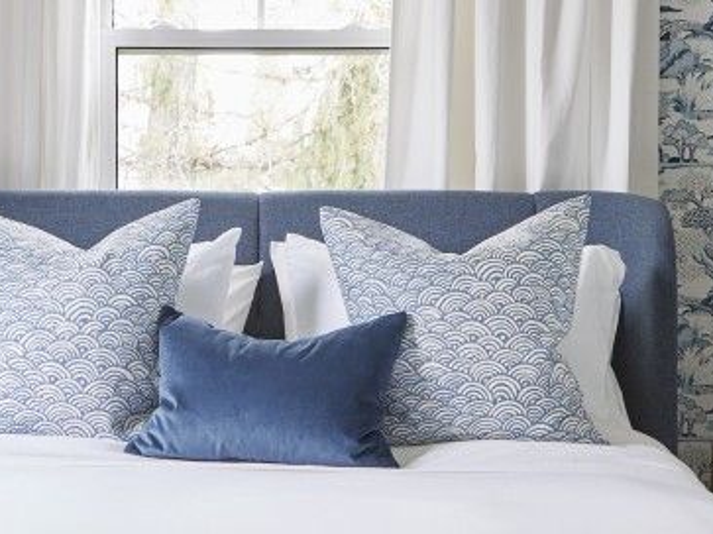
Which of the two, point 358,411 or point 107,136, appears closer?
point 358,411

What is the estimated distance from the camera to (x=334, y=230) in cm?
330

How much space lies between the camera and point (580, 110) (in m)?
3.89

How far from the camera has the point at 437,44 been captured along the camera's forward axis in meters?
3.84

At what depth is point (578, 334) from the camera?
3.38 metres

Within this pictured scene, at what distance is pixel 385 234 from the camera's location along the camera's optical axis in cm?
328

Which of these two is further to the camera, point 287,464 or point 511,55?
point 511,55

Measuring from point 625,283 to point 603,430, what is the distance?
0.46 metres

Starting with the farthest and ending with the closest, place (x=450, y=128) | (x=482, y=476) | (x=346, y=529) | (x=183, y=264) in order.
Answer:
1. (x=450, y=128)
2. (x=183, y=264)
3. (x=482, y=476)
4. (x=346, y=529)

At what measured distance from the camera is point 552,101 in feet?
12.7

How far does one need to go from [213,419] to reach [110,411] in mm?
253

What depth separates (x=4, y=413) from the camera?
120 inches

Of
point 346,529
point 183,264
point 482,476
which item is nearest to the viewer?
point 346,529

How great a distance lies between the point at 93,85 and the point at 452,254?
1.08 m

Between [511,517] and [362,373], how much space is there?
651mm

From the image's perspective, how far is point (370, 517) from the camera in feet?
7.84

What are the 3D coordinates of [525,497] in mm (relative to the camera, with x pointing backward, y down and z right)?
(-2548, 363, 265)

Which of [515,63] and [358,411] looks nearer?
[358,411]

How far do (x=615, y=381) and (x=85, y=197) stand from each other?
1.25m

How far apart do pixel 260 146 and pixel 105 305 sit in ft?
3.49

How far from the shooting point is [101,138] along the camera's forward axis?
155 inches

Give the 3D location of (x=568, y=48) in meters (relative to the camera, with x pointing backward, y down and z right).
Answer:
(-3.86, -0.52, 0.50)

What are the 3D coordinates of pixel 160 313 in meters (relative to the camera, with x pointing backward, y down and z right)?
(-3.19, 0.09, -0.39)
